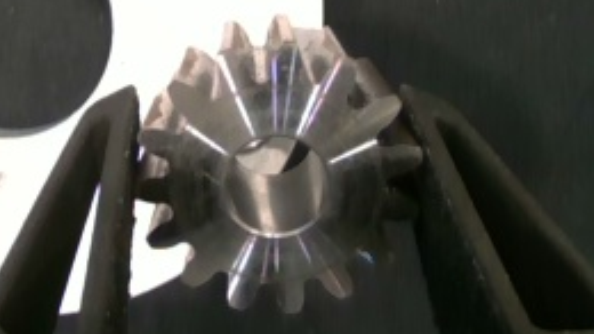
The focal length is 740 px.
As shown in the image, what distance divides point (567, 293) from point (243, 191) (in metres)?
0.044

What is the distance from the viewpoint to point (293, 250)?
0.109 meters

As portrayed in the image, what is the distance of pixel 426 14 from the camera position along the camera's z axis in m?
0.160

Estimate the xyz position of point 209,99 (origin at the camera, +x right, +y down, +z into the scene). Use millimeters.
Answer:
(-13, -10, 106)

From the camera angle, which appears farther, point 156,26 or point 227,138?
point 156,26

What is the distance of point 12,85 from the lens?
0.158m

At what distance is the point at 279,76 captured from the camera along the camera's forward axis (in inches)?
4.12

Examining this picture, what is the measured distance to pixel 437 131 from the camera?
0.108 metres

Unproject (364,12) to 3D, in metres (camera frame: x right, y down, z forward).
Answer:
(0.014, -0.033, 0.159)

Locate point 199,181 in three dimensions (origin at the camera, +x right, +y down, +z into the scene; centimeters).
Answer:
(-1.4, 0.2, 10.6)

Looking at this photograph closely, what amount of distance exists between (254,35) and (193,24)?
1.3 centimetres

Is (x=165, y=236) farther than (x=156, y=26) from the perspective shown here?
No

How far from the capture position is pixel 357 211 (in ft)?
0.355

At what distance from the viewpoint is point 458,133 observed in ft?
0.352

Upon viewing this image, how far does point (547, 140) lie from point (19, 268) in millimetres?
125

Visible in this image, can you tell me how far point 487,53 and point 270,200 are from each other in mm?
78

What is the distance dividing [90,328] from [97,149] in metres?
0.034

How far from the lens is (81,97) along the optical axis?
6.29 inches

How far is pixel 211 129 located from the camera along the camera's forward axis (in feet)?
0.342
